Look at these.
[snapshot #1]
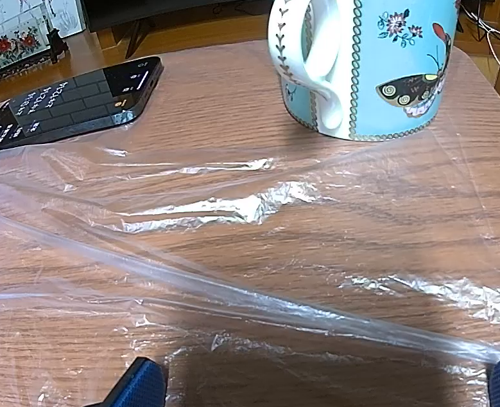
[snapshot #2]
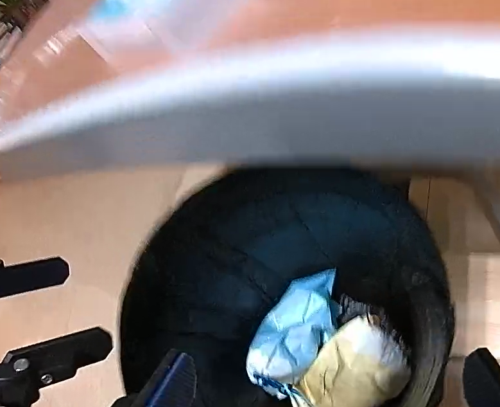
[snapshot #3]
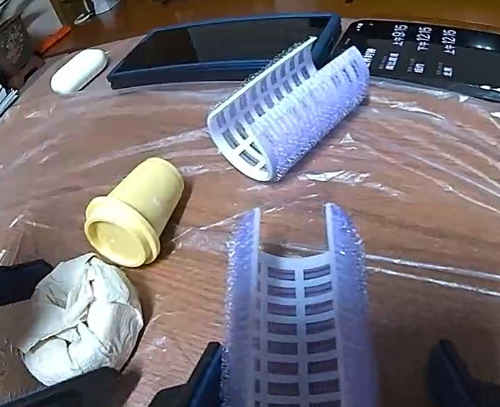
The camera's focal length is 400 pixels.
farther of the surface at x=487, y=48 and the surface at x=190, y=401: surface at x=487, y=48
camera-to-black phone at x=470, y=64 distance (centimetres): 18.2
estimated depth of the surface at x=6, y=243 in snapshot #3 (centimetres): 21.7
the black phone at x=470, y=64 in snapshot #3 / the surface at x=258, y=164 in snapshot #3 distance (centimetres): 12.8
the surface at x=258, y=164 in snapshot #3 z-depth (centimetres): 17.8
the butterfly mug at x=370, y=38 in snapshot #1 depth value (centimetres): 13.4
